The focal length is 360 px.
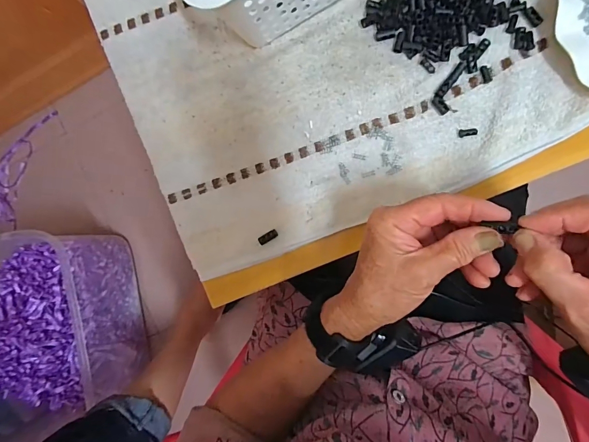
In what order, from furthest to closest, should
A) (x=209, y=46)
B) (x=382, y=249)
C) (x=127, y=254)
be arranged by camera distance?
1. (x=127, y=254)
2. (x=209, y=46)
3. (x=382, y=249)

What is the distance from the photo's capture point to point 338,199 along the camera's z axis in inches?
14.65

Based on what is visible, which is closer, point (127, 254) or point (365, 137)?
point (365, 137)

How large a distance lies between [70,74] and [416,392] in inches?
46.42

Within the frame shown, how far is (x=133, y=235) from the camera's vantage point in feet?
3.226

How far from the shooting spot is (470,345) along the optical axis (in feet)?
1.326

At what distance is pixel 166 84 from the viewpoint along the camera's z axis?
0.403m

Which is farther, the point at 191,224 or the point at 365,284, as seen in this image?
the point at 191,224

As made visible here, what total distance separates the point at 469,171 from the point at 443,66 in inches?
4.21

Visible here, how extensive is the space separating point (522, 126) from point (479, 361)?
261 mm

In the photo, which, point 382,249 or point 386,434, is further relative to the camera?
point 386,434

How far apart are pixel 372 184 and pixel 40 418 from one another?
1.047 meters

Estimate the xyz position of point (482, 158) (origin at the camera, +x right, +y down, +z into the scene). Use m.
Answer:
(0.184, -0.061, 0.336)

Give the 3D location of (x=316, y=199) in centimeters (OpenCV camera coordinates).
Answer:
(2.4, -2.3, 37.5)

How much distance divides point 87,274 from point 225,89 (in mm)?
685

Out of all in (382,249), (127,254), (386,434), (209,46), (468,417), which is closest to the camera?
(382,249)

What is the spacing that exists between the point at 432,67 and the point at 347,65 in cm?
8.4

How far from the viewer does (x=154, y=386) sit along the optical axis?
0.672m

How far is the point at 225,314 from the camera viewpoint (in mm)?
900

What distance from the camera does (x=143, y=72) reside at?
1.342 ft

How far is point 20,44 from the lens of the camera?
91.4 centimetres

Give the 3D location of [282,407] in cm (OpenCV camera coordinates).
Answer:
(-1.0, 18.1, 35.0)

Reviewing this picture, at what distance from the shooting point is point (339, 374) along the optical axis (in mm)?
372
